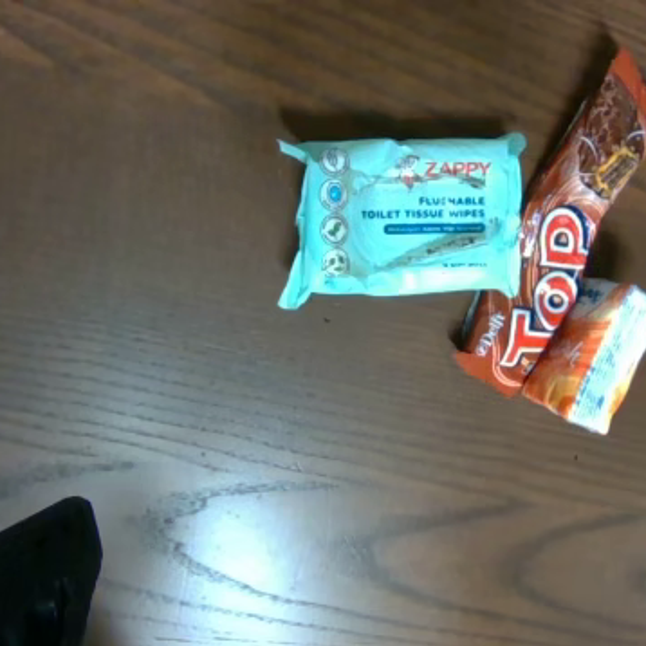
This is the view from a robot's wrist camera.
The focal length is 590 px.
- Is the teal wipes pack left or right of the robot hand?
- Right!
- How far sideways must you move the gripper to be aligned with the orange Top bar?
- 9.9 centimetres right, roughly.
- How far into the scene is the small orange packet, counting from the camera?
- Estimated at 28.7 centimetres.
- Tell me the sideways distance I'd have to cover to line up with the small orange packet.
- I'd say 10.9 centimetres right.
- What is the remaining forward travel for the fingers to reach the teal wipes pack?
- That'd be 19.9 centimetres.
